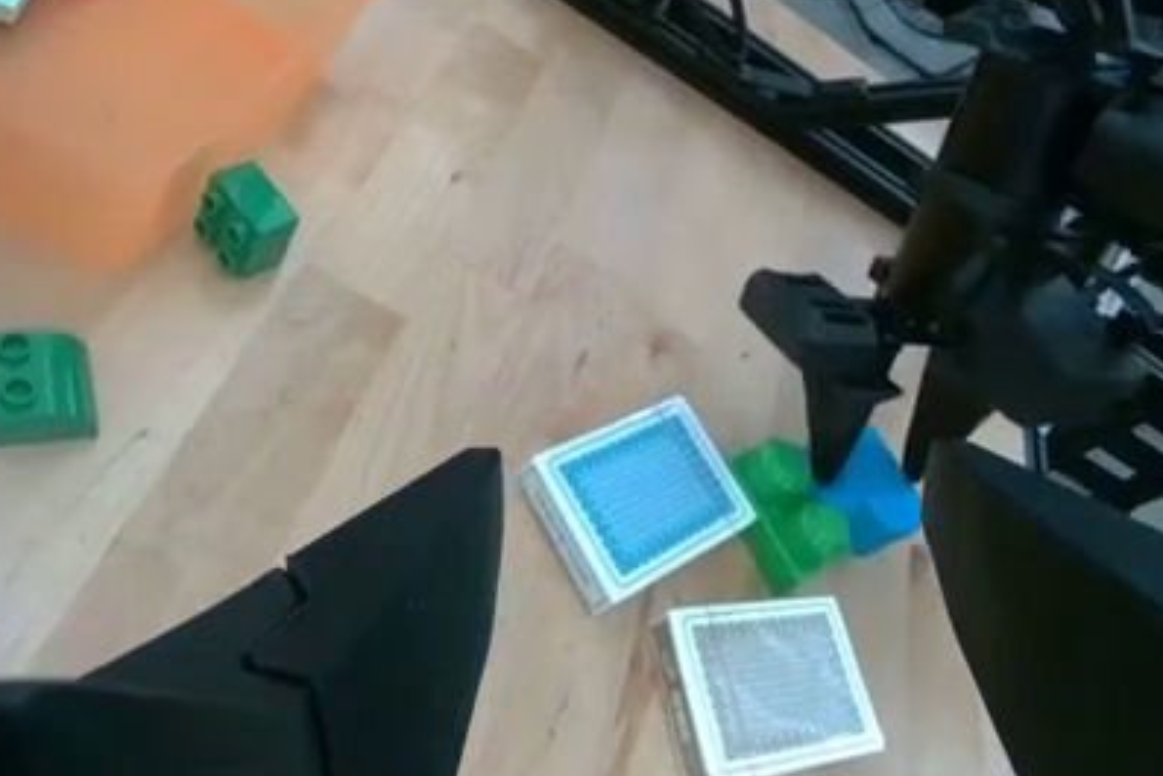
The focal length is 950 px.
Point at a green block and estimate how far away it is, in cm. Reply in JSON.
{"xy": [7, 388], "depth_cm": 29.0}
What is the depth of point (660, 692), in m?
0.371
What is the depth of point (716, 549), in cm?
42.3
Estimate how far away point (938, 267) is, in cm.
39.3
